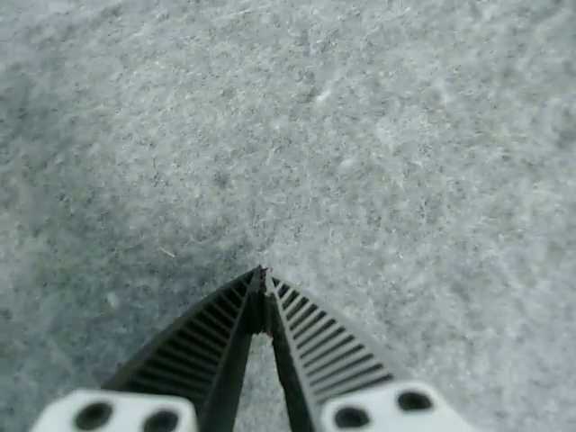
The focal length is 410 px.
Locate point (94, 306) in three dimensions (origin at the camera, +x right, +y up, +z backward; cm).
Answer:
(-6.7, -3.1, -14.2)

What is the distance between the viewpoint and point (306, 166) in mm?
144

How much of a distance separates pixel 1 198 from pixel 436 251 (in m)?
0.158

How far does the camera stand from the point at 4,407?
0.456ft

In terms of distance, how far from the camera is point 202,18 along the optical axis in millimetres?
156

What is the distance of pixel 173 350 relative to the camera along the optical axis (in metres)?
0.091

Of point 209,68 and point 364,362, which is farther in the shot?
point 209,68

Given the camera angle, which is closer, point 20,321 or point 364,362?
point 364,362

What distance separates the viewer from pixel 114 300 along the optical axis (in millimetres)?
142

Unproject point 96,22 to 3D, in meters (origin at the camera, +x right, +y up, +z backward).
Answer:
(-0.074, 0.076, -0.159)

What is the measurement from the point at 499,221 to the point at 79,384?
0.152 meters

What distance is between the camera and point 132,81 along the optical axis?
6.06 inches

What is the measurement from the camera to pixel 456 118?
143 mm

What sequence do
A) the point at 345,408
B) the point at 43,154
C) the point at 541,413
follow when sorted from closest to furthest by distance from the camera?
1. the point at 345,408
2. the point at 541,413
3. the point at 43,154

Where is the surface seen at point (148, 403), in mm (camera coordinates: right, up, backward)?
(-25, -33, -72)

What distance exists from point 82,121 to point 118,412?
118 mm

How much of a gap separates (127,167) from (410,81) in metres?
0.107

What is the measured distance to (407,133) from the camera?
143 millimetres

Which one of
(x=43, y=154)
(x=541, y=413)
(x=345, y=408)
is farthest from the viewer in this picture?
(x=43, y=154)

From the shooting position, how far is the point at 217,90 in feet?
0.495

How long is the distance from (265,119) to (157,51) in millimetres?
50

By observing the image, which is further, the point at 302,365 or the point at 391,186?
the point at 391,186

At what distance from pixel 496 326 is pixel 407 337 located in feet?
0.095
